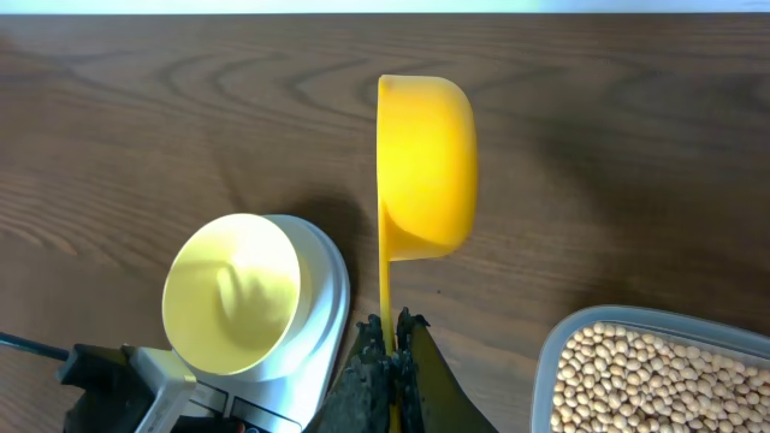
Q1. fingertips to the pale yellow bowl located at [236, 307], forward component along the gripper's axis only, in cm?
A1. The forward distance from the fingertips along the gripper's pointing direction to the pale yellow bowl located at [236, 307] is 19.8 centimeters.

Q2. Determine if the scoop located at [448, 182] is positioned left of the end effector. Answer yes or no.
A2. No.

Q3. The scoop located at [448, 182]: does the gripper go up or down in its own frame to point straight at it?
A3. For pointing at the scoop located at [448, 182], the required vertical shift in the end effector's frame is up.

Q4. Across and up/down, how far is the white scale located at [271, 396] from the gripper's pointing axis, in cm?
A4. The in-plane displacement from the gripper axis to the white scale located at [271, 396] amounts to 9.1 centimeters left and 19.7 centimeters down.

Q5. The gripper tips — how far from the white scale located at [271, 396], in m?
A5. From the end effector fingertips to the white scale located at [271, 396] it is 0.267 meters.

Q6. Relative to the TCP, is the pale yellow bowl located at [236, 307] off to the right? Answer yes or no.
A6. No.

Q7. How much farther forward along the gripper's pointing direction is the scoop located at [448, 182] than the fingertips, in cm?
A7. Only counting the approach direction, the scoop located at [448, 182] is forward of the fingertip plane by 2.9 centimeters.

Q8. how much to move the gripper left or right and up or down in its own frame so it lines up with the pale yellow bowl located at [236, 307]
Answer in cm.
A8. The sideways and vertical offset from the gripper's axis to the pale yellow bowl located at [236, 307] is 12.5 centimeters left and 14.0 centimeters down.

